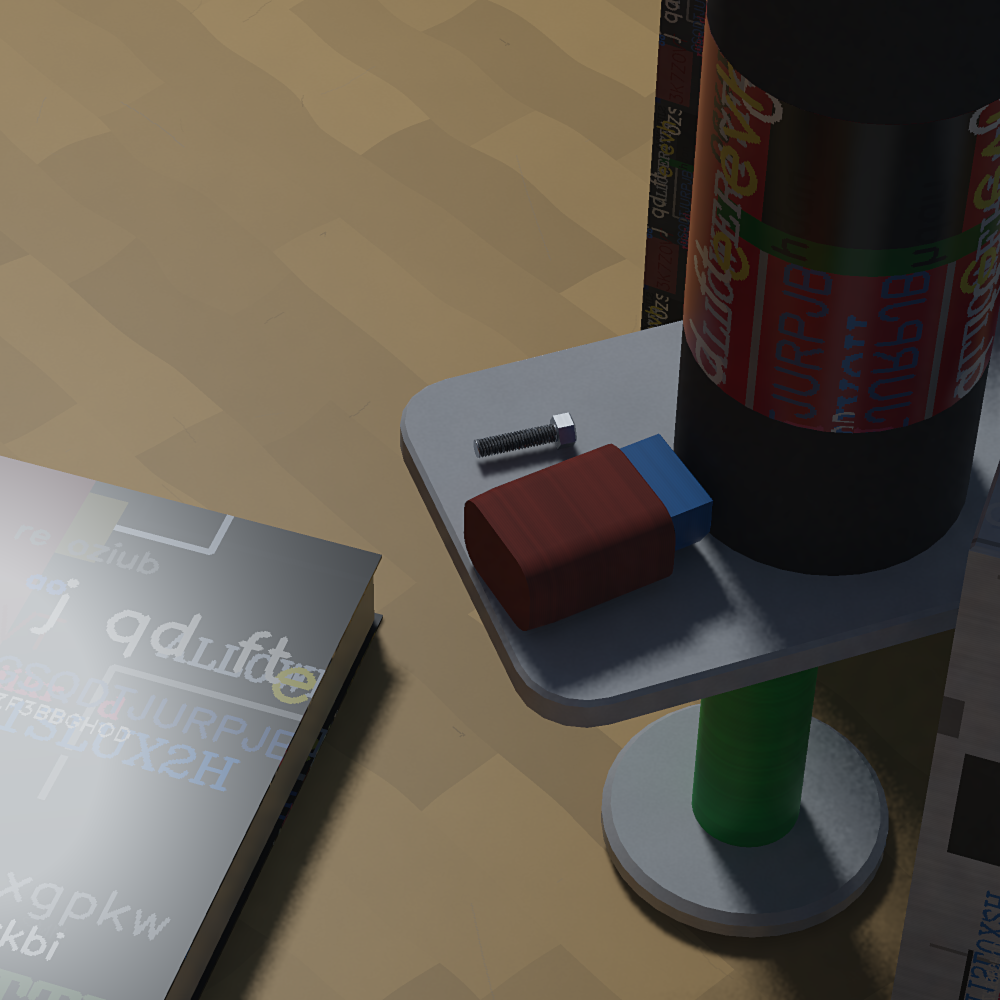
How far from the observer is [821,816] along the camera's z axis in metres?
0.750

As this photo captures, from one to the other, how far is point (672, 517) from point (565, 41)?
1.125 feet

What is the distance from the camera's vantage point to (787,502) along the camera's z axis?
2.090ft

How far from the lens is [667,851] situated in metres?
0.742

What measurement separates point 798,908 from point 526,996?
63mm

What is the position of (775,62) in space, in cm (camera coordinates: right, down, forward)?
(4.7, -7.5, 56.6)

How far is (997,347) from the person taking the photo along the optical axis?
695mm

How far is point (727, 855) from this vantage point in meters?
0.742

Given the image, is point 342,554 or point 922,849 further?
point 342,554

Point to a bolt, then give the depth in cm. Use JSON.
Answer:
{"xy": [530, 437], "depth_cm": 66.9}

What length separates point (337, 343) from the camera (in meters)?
0.865

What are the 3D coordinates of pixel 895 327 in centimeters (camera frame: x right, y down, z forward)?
(7.2, -3.1, 60.2)

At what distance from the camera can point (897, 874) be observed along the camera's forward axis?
0.749m

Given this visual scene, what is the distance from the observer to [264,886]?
744 mm

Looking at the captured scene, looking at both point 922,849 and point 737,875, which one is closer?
point 922,849

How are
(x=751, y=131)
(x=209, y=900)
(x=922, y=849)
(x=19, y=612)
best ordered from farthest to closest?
(x=19, y=612) > (x=209, y=900) > (x=922, y=849) > (x=751, y=131)

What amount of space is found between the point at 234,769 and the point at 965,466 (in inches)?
7.35

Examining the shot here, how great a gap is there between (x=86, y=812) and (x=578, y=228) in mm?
247
